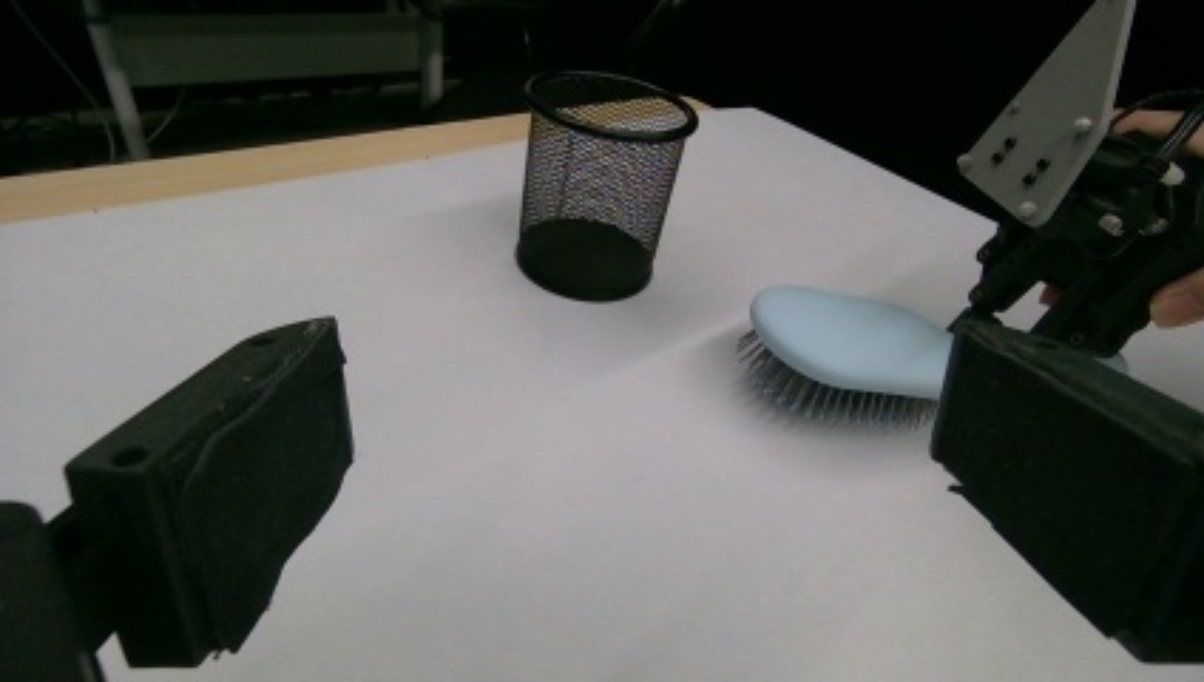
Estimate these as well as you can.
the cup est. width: 0.08 m.
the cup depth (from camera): 0.32 m.
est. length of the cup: 0.13 m.
